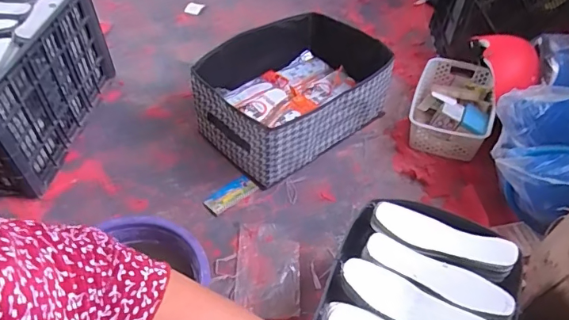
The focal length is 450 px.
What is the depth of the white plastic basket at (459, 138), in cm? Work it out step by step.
Edge pixels: (452, 59), (452, 159)
Real size ≈ 25.8 cm
Apparent size = 159 - 59 = 100 px
Distance = focal length · real size / apparent size = 450 · 25.8 / 100 = 116.1 cm
